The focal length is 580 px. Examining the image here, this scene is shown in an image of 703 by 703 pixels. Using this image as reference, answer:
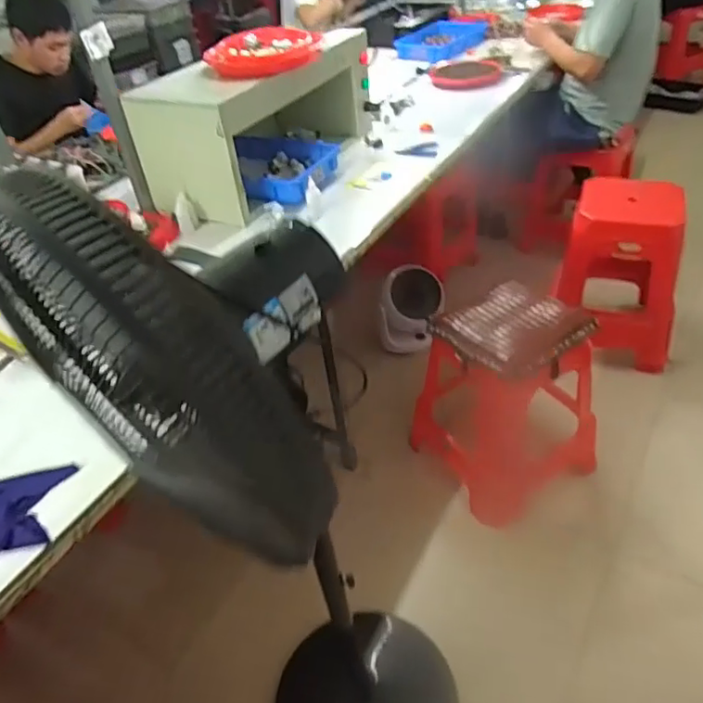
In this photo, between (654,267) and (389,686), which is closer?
(389,686)

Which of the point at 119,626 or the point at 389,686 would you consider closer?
the point at 389,686

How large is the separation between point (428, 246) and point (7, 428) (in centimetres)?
177.1

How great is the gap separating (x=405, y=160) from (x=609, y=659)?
4.840ft

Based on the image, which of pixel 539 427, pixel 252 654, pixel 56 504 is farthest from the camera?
pixel 252 654

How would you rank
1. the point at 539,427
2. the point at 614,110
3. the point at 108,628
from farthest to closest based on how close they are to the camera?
the point at 614,110 → the point at 108,628 → the point at 539,427

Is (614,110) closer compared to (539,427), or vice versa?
(539,427)

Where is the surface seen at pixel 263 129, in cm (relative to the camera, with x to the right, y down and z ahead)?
(-27.5, -69.8, 181.8)

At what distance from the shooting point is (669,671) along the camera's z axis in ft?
4.884

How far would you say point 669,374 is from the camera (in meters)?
2.086

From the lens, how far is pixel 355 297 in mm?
2279

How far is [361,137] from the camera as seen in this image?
178.5cm

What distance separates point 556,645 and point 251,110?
62.80 inches

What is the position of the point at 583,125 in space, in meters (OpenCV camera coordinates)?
(0.941, -0.914, 2.343)

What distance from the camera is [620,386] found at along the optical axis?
1993 millimetres

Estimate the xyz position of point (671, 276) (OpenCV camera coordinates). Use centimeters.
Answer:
(106.2, -24.8, 192.4)

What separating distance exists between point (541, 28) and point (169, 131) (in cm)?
164.0

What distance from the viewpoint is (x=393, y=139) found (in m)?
1.787

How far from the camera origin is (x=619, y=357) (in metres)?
2.079

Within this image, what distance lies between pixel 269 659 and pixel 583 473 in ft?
4.281

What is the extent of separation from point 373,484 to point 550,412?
23.54 inches

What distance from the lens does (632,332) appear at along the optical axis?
6.732 ft

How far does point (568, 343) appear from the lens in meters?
1.413
